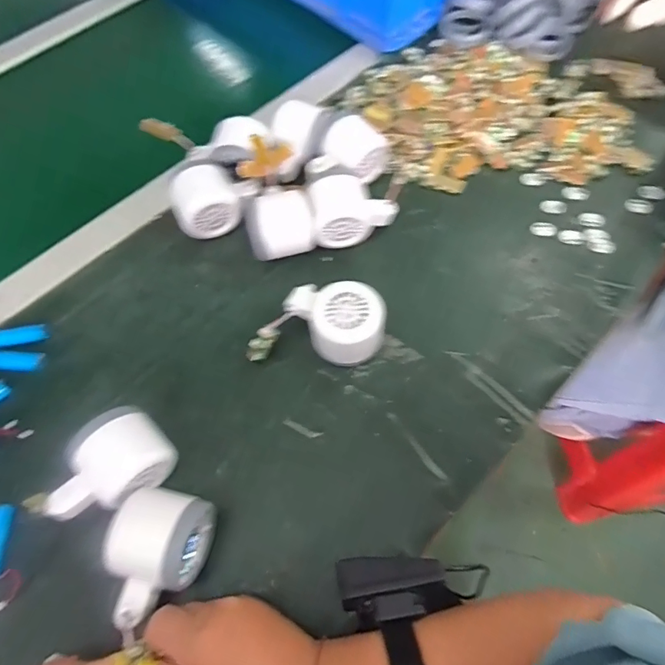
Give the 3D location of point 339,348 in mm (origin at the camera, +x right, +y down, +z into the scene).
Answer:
(5, 13, 381)

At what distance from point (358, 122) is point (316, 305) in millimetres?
206

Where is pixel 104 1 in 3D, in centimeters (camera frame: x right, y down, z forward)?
(-32.8, -47.4, 68.3)

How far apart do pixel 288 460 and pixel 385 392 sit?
0.099 meters

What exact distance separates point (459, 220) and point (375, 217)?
0.310 feet

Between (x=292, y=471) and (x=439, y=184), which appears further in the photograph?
(x=439, y=184)

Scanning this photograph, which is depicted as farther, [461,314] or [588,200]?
[588,200]

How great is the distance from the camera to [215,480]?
0.373 metres

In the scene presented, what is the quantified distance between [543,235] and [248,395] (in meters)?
0.325

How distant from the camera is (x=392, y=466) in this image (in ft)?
1.234

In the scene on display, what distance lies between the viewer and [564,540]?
1.063 m

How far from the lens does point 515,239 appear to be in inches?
18.56

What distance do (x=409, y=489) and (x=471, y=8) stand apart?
1.945ft

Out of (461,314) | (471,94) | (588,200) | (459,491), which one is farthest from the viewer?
(471,94)

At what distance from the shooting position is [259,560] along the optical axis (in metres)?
0.345

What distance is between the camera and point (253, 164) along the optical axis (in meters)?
0.460

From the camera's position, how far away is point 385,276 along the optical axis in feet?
1.505

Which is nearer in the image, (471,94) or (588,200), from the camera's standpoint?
(588,200)

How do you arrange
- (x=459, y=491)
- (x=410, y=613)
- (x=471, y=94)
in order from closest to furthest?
(x=410, y=613)
(x=459, y=491)
(x=471, y=94)

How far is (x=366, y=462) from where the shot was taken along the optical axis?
0.378 metres

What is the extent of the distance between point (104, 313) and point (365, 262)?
25.3 cm

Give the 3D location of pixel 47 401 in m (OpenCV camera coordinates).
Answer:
(-0.248, 0.061, 0.415)

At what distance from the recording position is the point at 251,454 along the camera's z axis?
1.262ft
